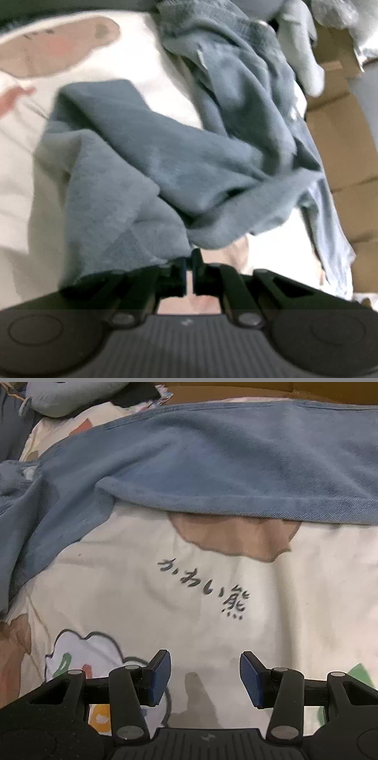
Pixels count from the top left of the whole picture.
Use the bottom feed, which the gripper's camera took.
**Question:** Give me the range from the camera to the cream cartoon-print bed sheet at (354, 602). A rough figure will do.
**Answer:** 16 cm.

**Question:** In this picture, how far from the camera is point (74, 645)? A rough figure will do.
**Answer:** 24 cm.

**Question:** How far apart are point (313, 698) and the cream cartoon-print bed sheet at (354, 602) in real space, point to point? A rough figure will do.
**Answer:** 11 cm.

